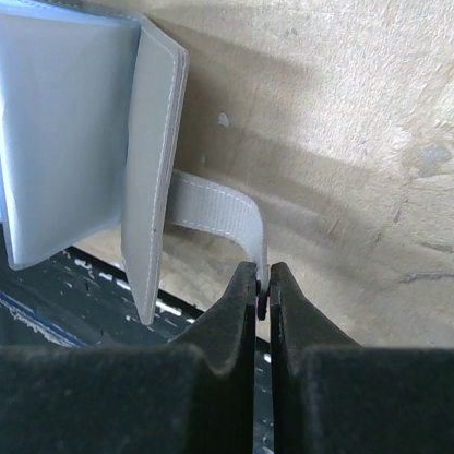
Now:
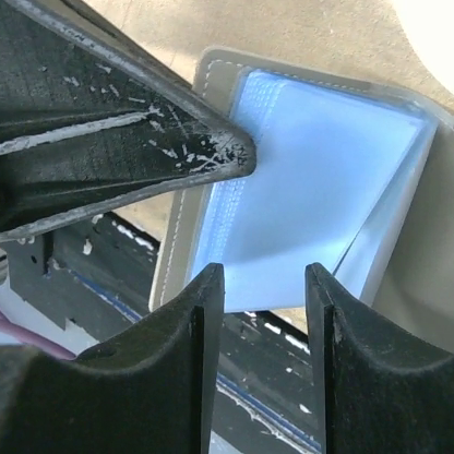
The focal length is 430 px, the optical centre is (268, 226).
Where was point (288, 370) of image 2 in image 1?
[128, 318]
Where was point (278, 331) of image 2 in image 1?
[110, 278]
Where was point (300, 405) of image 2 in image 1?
hidden
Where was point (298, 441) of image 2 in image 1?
hidden
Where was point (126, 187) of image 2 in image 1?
moved
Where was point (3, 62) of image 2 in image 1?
out of view
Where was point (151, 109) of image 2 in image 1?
out of view
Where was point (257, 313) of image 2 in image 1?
[91, 265]
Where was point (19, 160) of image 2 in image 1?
out of view
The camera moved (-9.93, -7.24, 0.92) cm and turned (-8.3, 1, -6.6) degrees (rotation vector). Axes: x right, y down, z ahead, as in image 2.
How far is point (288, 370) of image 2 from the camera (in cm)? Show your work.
Match in image 1: (128, 318)
Lens distortion: small
Corrected for the turn = (128, 318) rotated by (8.3, -1, 6.6) degrees = (116, 238)
Disparity in x = 116 − 288 = -172 px
Pixels from centre = 116 − 268 = -152 px
Depth = (focal length × move right − pixels from centre × move ahead) ÷ disparity = (430 × (-9.93) − (-152) × 0.92) ÷ (-172) = (-4269.9 − (-139.84)) ÷ (-172) = -4130.06 ÷ (-172) = 24.0 cm
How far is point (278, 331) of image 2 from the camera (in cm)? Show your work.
Match in image 1: (110, 278)
Lens distortion: small
Corrected for the turn = (110, 278) rotated by (8.3, -1, 6.6) degrees = (101, 197)
Disparity in x = 101 − 278 = -177 px
Pixels from centre = 101 − 268 = -167 px
Depth = (focal length × move right − pixels from centre × move ahead) ÷ disparity = (430 × (-9.93) − (-167) × 0.92) ÷ (-177) = (-4269.9 − (-153.64)) ÷ (-177) = -4116.26 ÷ (-177) = 23.3 cm
